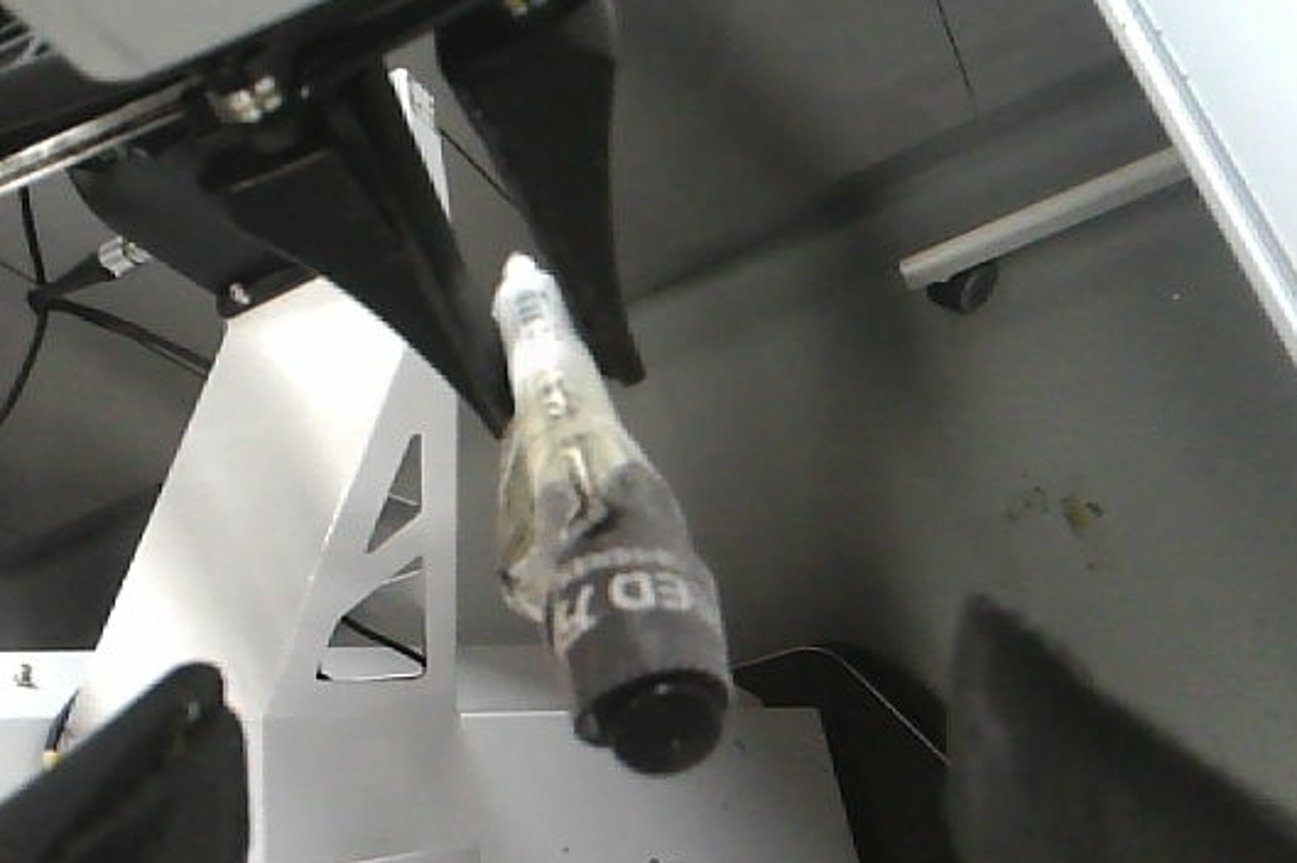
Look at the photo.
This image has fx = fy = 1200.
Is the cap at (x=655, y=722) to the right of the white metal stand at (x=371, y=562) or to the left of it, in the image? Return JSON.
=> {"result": "right"}
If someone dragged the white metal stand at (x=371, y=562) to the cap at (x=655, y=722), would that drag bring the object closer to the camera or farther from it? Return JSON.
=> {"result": "closer"}
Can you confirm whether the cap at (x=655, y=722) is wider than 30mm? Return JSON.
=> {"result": false}
